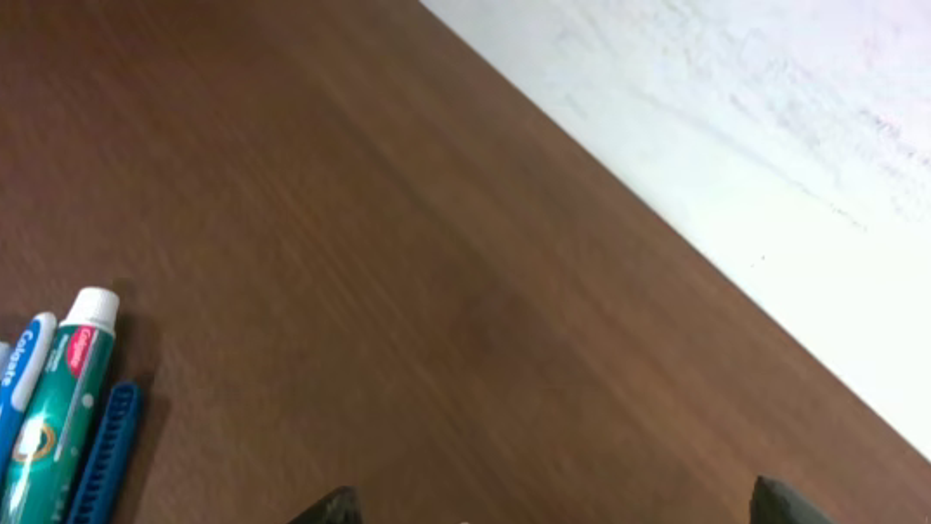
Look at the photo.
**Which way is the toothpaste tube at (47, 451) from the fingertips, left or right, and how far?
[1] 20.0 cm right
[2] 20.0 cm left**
2

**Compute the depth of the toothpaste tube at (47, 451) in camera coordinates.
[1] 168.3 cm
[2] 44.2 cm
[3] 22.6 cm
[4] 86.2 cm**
3

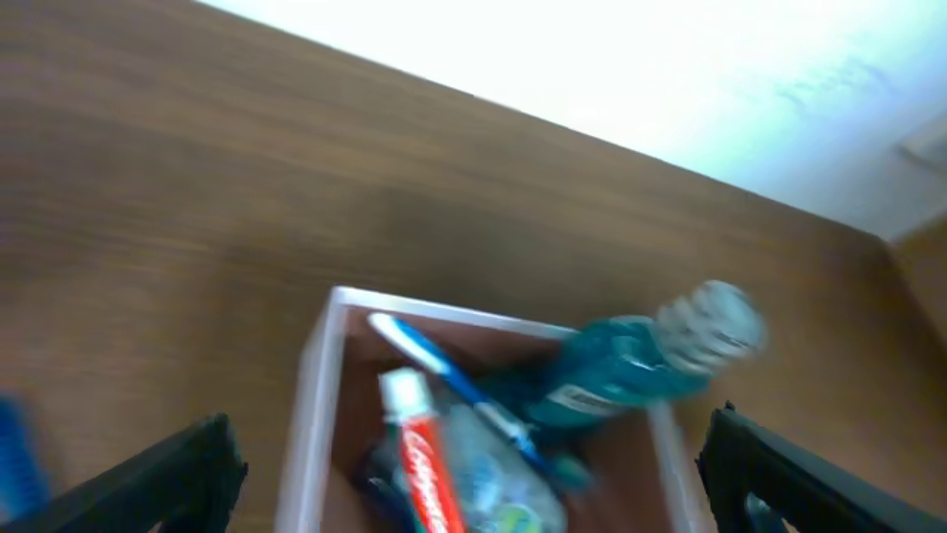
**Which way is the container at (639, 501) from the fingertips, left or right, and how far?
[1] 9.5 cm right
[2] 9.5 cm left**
1

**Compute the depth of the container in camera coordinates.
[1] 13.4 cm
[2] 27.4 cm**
2

